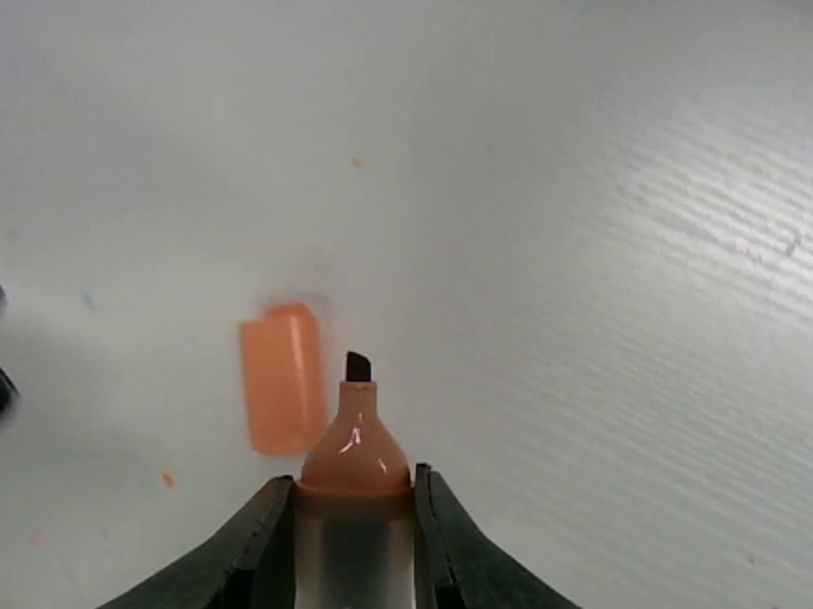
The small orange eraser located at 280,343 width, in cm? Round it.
About 2 centimeters across.
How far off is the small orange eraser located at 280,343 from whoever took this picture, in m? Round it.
Around 0.22 meters.
